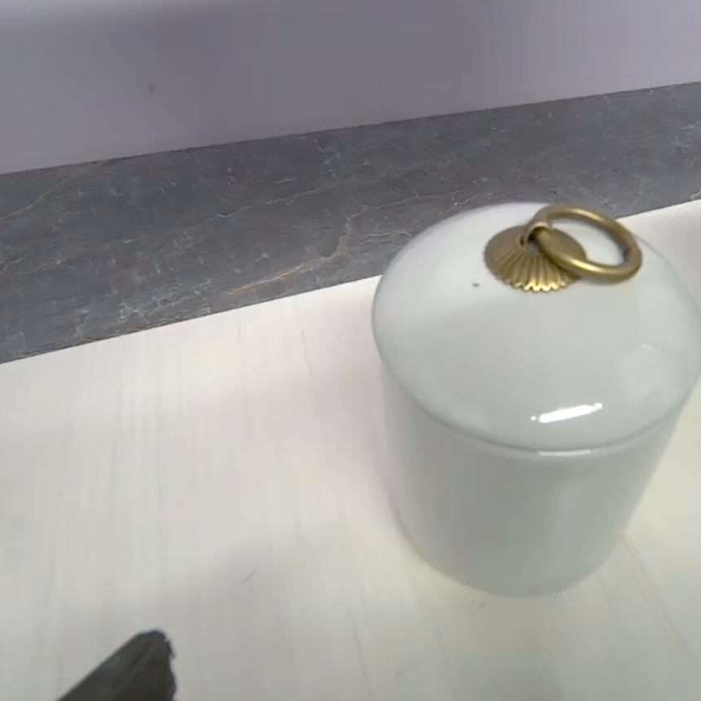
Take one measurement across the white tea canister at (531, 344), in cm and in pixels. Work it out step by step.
Real span ≈ 9.8 cm
Opposite edges: (429, 560), (594, 213)
Span in the image = sqrt((594 - 429)^2 + (560 - 213)^2) = 384 px
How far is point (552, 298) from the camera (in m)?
0.115
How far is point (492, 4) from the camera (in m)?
0.492
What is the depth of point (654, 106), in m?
0.519
